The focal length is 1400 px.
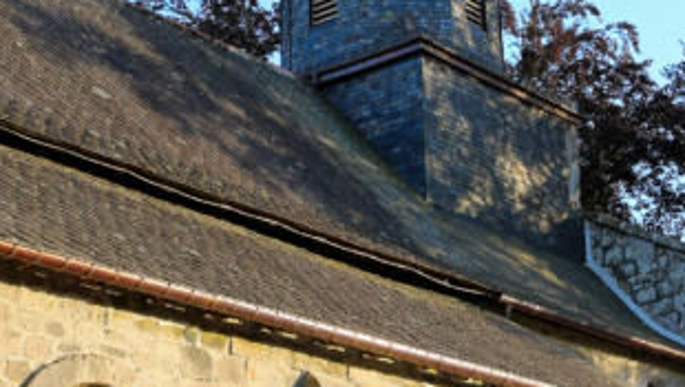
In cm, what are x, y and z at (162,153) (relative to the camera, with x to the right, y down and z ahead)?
(-164, -36, 1280)

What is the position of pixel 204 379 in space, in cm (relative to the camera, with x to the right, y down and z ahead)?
(-96, 130, 985)

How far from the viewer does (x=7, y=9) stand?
13829 millimetres

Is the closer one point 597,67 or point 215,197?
point 215,197

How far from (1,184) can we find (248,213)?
2.99m

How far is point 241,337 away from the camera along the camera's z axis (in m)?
10.2

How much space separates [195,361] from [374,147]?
901 cm

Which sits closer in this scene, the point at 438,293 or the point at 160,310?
the point at 160,310

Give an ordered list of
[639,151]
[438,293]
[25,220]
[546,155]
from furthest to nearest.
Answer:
[639,151]
[546,155]
[438,293]
[25,220]

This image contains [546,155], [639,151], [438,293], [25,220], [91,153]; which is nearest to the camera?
[25,220]

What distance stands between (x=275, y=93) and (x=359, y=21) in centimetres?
268

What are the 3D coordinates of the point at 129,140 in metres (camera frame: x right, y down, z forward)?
(-1.90, -0.47, 12.57)

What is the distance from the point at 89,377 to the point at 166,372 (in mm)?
673

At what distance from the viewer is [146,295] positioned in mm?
9491

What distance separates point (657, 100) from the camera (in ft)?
78.3

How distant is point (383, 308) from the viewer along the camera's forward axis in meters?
12.1

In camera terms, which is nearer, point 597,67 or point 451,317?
point 451,317

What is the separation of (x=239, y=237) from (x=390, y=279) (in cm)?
219

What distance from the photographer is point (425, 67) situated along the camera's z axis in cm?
1847

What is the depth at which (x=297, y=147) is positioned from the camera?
51.9 ft

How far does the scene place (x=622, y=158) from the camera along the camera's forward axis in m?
24.6

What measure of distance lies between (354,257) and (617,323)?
5072 millimetres

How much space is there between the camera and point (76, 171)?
37.2 feet
